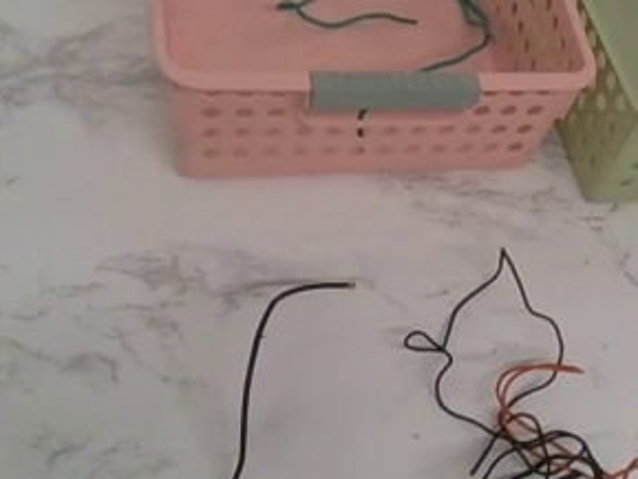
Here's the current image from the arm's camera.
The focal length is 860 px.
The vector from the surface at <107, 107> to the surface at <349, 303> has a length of 0.170 m.
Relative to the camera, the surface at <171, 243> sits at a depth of 0.434 m.
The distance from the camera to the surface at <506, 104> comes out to 0.429 m.
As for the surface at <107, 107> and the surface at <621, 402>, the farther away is the surface at <107, 107>.
